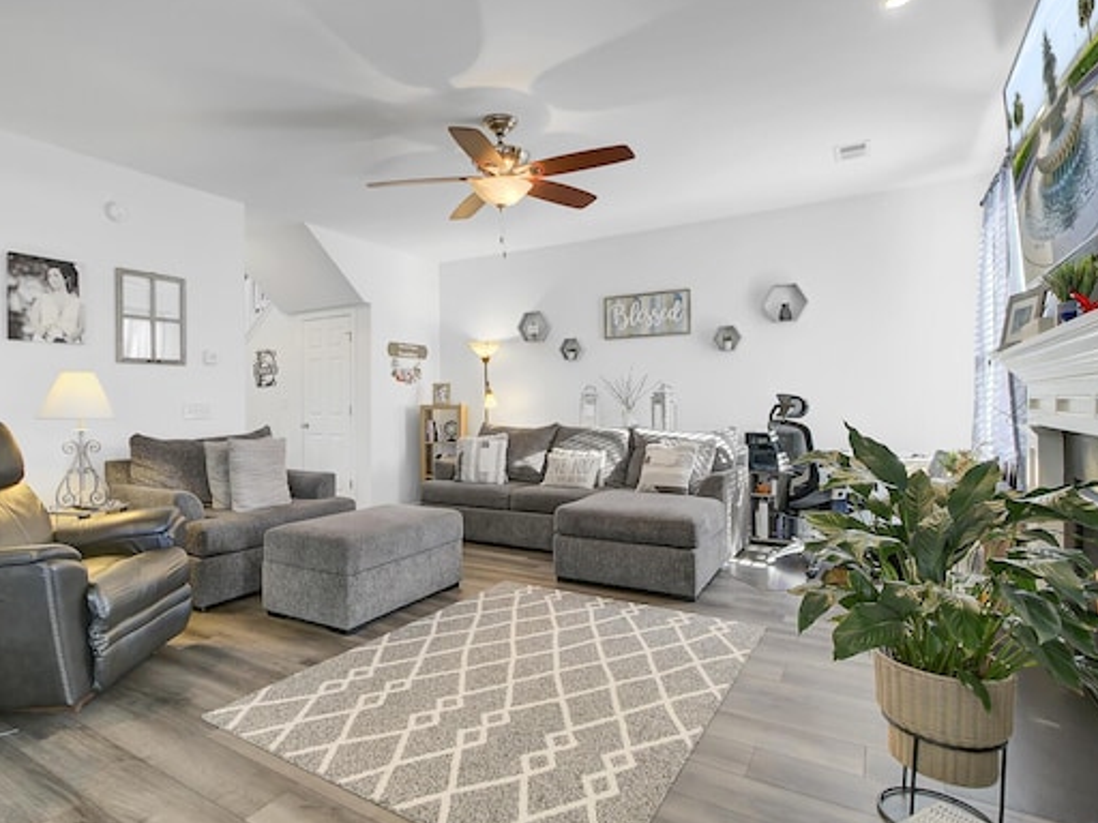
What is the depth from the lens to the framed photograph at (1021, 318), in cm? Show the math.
Opposite edges: (1041, 286), (998, 351)
Real size parallel to the image plane ≈ 36.1 cm
Apparent size = √((1041 − 998)² + (351 − 286)²) = 78 px
Focal length ≈ 610 px
Depth = focal length × real size / apparent size = 610 × 36.1 / 78 = 282.3 cm
